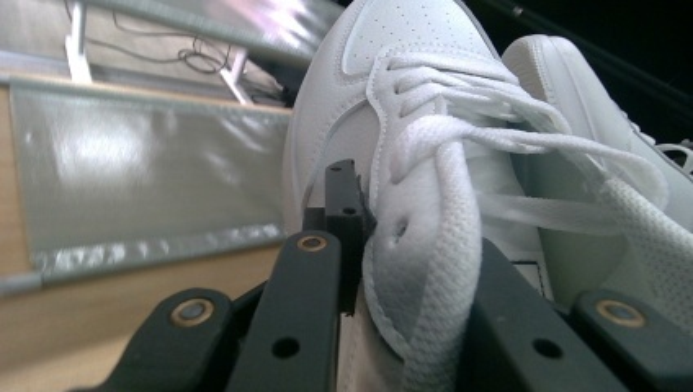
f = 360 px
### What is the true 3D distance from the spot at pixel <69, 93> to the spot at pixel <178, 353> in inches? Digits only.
18.0

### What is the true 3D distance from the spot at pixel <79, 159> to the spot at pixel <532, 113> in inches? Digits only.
14.8

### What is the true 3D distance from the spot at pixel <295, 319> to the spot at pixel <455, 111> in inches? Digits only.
3.3

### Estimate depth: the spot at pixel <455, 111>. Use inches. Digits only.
4.4

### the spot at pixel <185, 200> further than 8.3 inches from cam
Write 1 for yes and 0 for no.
1

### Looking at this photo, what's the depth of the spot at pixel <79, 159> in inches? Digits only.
12.9

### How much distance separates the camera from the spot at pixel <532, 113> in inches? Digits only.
4.5

